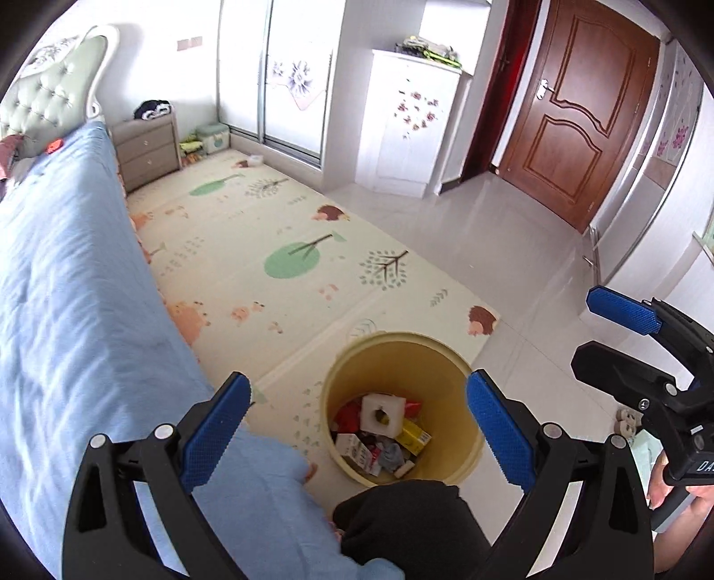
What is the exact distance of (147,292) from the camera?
0.379 metres

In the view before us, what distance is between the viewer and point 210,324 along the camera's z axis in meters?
0.720

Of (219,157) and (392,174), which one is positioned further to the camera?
(219,157)

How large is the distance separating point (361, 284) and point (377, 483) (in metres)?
0.607

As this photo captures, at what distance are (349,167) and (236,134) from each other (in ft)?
3.010

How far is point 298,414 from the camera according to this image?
24.03 inches

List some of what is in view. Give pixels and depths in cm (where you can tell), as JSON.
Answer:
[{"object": "yellow bin", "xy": [397, 357], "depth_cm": 51.8}, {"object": "bed", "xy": [67, 290]}, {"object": "play mat", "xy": [250, 232], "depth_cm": 100.1}]

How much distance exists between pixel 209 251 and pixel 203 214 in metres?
0.280

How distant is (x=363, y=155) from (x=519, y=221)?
3.434ft

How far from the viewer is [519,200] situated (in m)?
1.719

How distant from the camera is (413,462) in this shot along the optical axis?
54.7cm

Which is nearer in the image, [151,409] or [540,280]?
[151,409]

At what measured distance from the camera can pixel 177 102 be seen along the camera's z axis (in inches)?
48.15

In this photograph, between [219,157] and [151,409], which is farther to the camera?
[219,157]

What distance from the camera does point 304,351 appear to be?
0.723 m

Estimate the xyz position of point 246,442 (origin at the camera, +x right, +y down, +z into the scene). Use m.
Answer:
(-0.119, 0.153, 0.245)

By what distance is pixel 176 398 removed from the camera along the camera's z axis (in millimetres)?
182

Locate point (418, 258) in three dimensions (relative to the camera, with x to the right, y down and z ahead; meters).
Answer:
(0.233, -0.153, 1.044)
